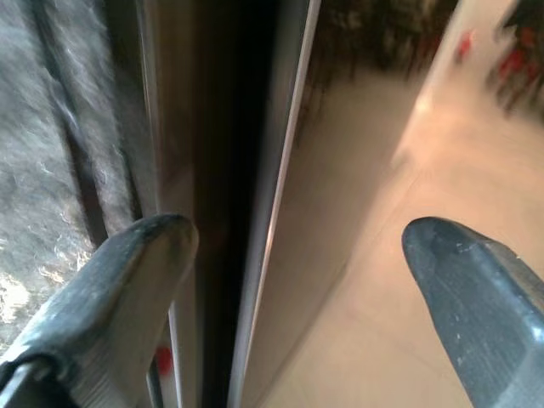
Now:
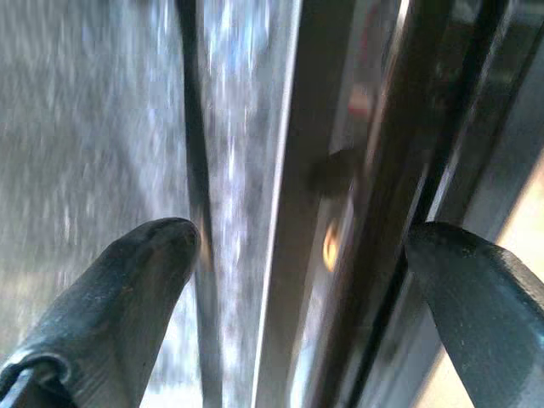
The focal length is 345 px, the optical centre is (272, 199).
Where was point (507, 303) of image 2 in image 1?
on the gripper
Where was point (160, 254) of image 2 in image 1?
on the gripper
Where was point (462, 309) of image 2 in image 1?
on the gripper
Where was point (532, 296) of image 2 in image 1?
on the gripper
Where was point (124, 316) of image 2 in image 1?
on the gripper
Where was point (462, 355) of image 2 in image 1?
on the gripper
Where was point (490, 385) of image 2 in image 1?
on the gripper
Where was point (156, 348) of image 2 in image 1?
on the gripper
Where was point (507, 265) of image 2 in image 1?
on the gripper
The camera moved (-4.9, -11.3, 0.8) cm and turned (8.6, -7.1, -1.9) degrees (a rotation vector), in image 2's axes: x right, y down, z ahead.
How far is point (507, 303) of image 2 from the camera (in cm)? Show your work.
Same point in image 1: it moves with the camera, so can't triangulate
Estimated depth ≈ 6.2 cm
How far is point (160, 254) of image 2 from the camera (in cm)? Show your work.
Same point in image 1: it moves with the camera, so can't triangulate
Estimated depth ≈ 7.7 cm
